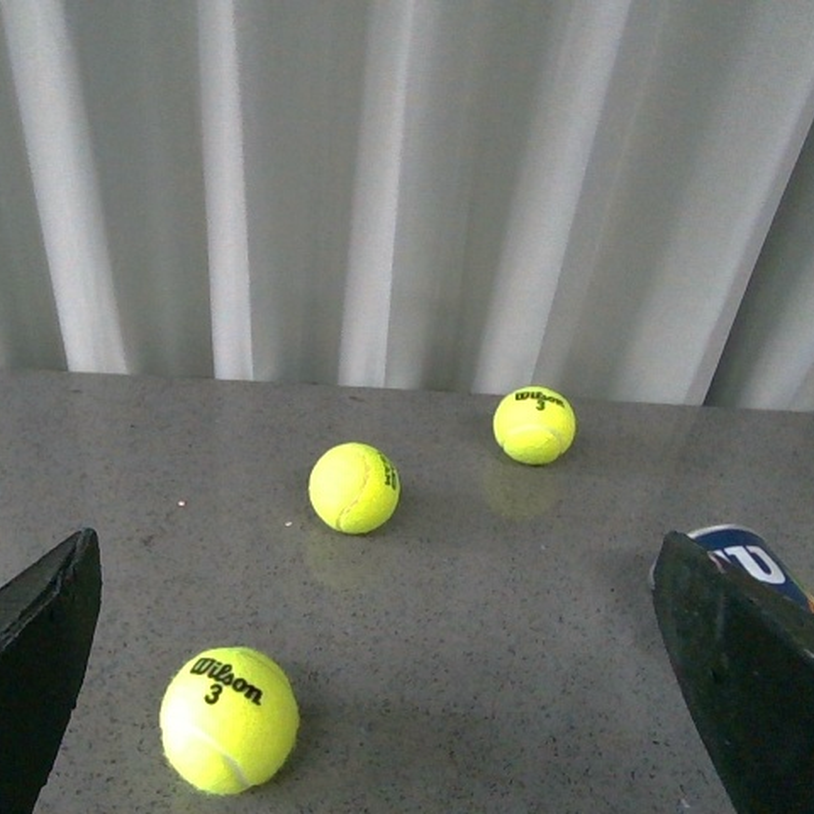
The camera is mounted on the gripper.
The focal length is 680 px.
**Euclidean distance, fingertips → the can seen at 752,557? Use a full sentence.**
Distance from the claw tips to the can seen at 752,557 is estimated at 398 mm.

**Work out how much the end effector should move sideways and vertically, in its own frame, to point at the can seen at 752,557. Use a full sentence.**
The alignment correction needed for the can seen at 752,557 in gripper coordinates is 256 mm right and 203 mm down.

